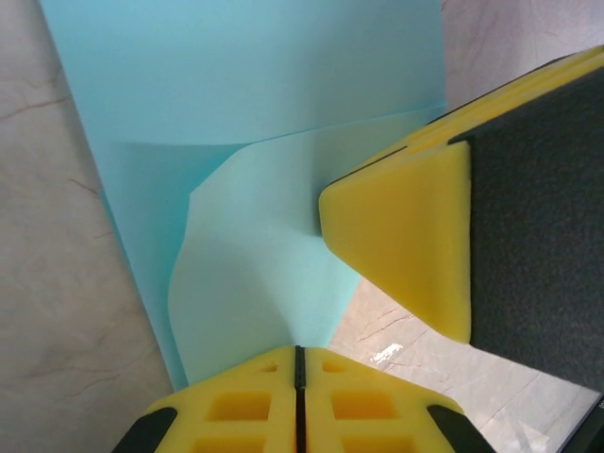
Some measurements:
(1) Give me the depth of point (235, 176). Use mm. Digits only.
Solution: 75
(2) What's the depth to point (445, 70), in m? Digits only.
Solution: 0.109
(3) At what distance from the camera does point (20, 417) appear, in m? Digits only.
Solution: 0.060
